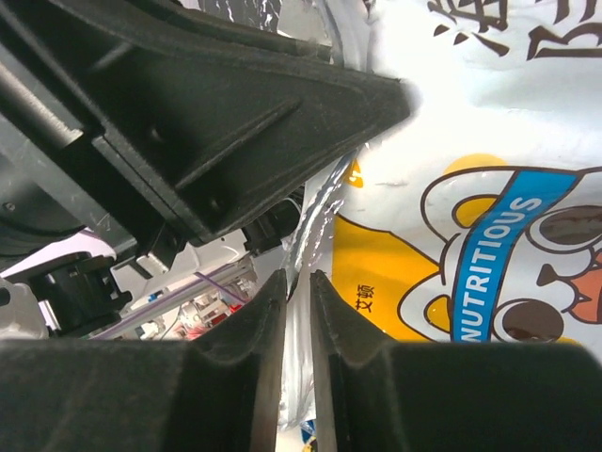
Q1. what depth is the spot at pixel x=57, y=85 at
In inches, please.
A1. Approximately 3.7 in.

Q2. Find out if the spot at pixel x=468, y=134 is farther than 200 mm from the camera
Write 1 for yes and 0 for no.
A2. 0

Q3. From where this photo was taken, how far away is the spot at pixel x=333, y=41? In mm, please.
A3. Roughly 120 mm from the viewpoint.

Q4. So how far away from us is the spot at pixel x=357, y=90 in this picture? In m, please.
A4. It's roughly 0.112 m from the lens.

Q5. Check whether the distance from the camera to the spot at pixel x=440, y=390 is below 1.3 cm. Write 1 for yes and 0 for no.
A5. 0

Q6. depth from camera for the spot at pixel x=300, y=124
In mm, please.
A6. The spot at pixel x=300, y=124 sits about 118 mm away.

